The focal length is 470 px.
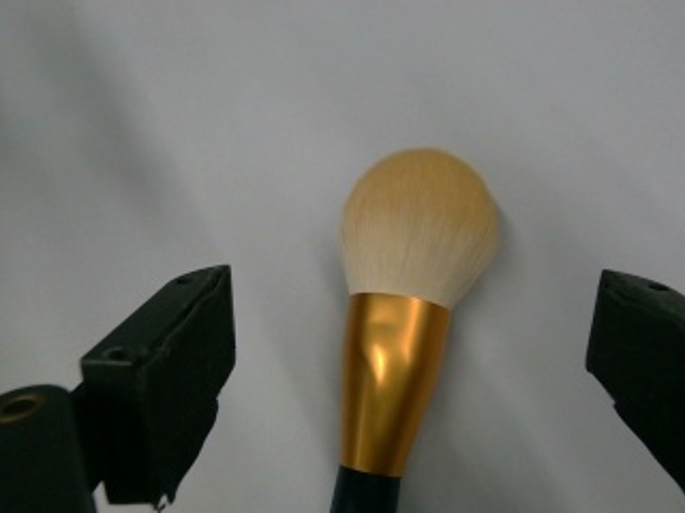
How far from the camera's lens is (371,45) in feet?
0.639

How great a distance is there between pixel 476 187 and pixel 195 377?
0.308 feet

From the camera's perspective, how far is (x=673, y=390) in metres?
0.071

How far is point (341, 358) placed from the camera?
134 mm

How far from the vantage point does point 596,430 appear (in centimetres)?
13.1

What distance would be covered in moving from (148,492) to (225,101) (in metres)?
0.157

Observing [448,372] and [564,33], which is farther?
[564,33]

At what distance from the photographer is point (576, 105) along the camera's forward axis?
175 millimetres

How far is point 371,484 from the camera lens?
116 millimetres

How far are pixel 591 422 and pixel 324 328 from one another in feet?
0.278

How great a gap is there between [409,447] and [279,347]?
0.168 ft

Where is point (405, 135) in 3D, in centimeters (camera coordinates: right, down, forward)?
(2.4, -4.6, 17.6)

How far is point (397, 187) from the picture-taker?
135 millimetres

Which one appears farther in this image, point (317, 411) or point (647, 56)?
point (647, 56)

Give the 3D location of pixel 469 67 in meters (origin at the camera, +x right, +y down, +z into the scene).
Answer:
(0.052, -0.077, 0.186)

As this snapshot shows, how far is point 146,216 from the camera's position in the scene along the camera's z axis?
0.565 ft

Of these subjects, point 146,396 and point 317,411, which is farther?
point 317,411
